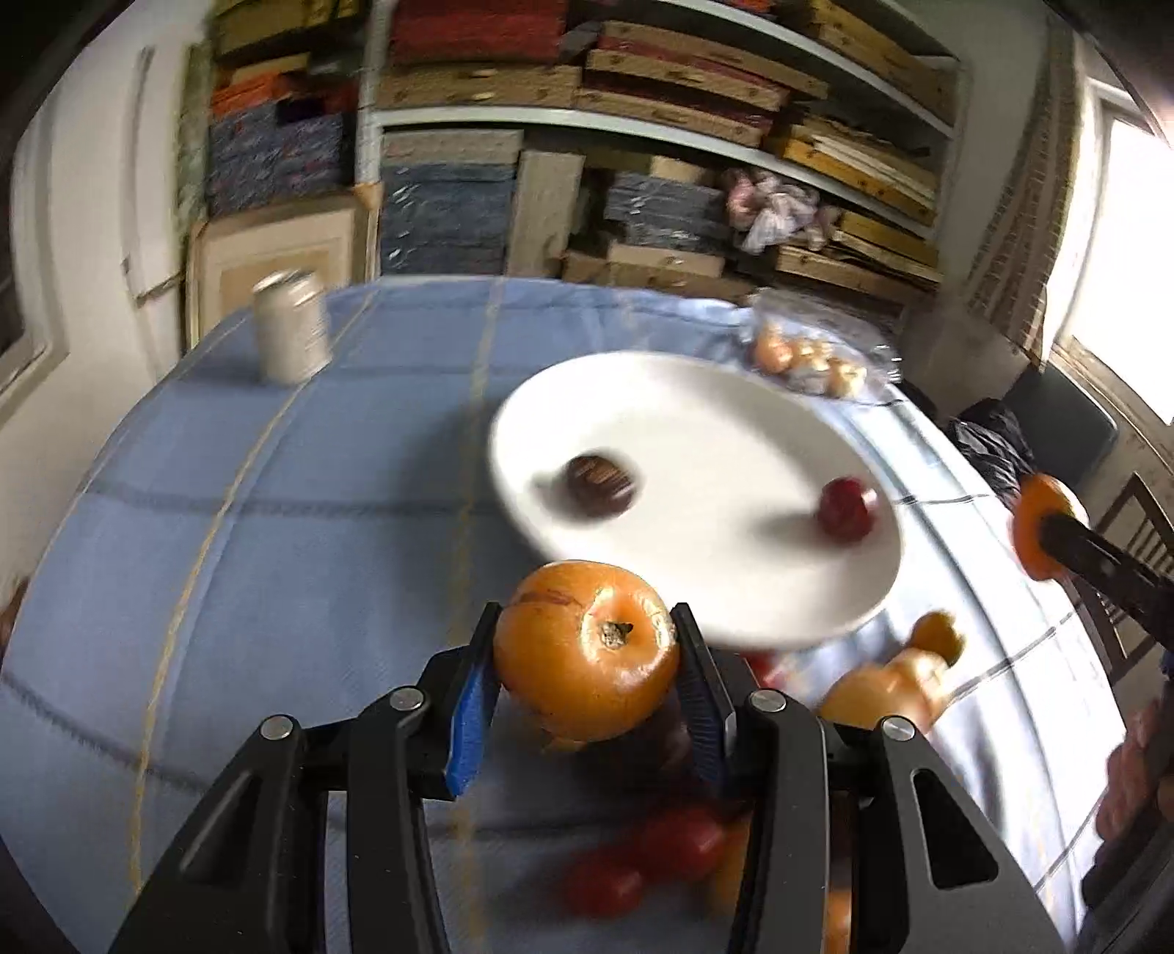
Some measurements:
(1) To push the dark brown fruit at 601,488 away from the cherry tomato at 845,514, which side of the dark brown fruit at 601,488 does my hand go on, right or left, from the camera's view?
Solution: Right
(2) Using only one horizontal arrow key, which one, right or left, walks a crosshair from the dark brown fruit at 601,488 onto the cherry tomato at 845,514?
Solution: Right
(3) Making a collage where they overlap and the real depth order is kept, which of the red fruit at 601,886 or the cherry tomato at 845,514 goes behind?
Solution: The cherry tomato
